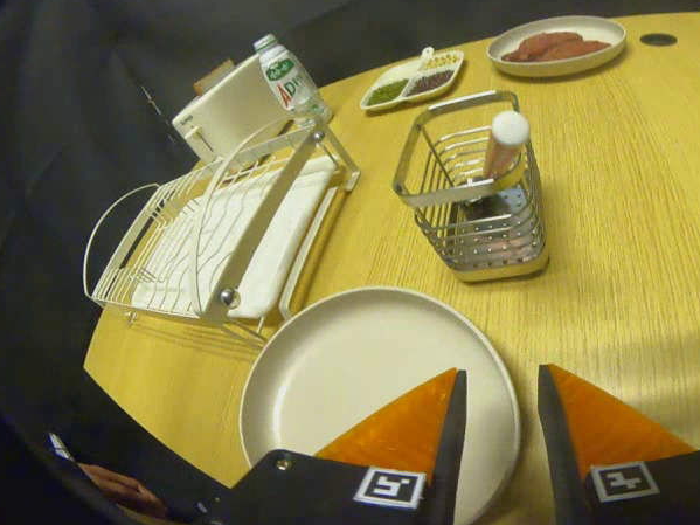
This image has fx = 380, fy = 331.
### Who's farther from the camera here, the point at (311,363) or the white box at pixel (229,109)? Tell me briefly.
Probably the white box at pixel (229,109).

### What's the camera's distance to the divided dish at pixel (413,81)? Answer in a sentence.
It's roughly 20.6 in from the lens.

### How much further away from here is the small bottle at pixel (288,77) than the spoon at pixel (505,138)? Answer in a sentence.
It's 16.3 in deeper.

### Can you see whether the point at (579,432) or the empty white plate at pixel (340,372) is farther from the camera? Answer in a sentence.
The empty white plate at pixel (340,372) lies farther out.

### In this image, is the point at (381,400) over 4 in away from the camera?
Yes

